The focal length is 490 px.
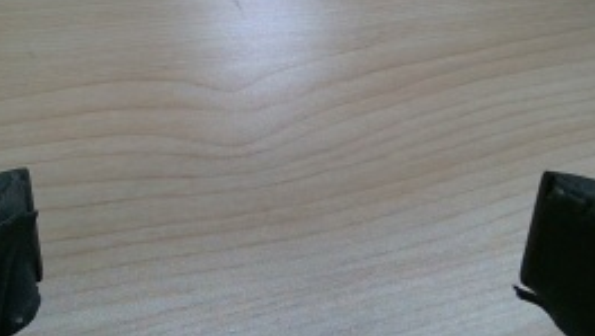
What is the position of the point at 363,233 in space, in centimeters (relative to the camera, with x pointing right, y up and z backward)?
(1.7, -1.7, -13.3)

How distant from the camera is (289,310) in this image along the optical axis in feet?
0.38

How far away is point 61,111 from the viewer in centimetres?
14.5

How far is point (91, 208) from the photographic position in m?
0.12

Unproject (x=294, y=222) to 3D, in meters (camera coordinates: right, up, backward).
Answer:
(-0.001, -0.014, -0.132)

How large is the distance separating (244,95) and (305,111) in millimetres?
21

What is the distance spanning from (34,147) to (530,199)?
144 millimetres

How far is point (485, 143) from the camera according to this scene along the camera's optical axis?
0.16 metres

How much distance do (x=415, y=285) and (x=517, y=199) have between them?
45 millimetres

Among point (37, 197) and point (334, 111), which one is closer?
point (37, 197)

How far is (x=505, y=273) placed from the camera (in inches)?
5.18

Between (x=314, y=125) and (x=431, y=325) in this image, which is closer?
(x=431, y=325)

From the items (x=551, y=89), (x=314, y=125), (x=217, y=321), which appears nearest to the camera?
(x=217, y=321)

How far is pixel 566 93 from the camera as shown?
183 mm

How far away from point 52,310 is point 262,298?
0.161ft

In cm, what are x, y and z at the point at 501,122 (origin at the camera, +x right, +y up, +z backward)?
(6.5, 1.4, -16.8)

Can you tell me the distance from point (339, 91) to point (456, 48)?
0.178 feet

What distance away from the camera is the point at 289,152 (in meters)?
0.15

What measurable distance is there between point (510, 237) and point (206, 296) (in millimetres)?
83

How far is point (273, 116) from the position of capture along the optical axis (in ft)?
0.51

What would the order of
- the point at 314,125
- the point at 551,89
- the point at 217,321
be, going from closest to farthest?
the point at 217,321, the point at 314,125, the point at 551,89

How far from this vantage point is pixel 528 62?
0.630 feet

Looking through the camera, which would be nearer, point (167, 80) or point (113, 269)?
point (113, 269)
